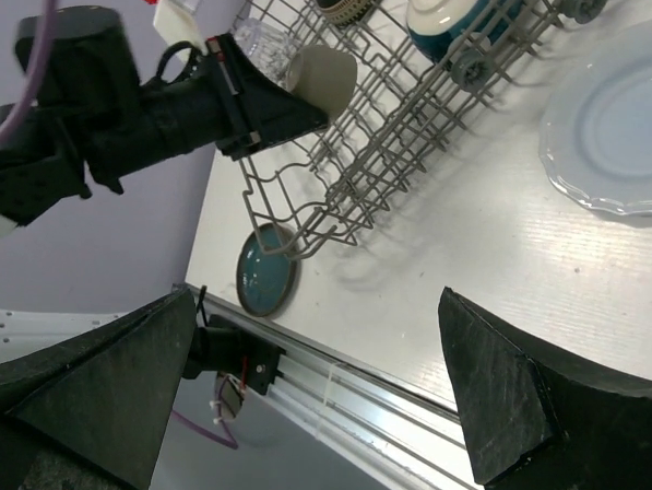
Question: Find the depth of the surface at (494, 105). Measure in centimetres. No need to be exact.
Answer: I'd say 42 centimetres.

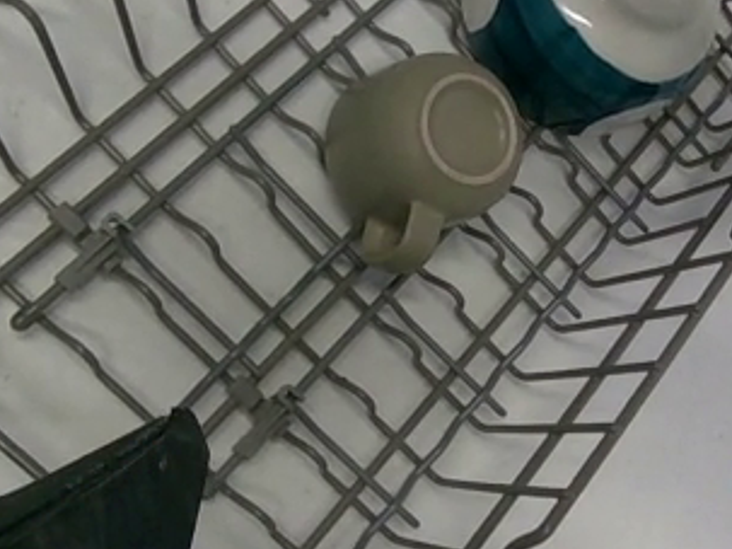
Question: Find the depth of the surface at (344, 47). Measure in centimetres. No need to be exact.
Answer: I'd say 39 centimetres.

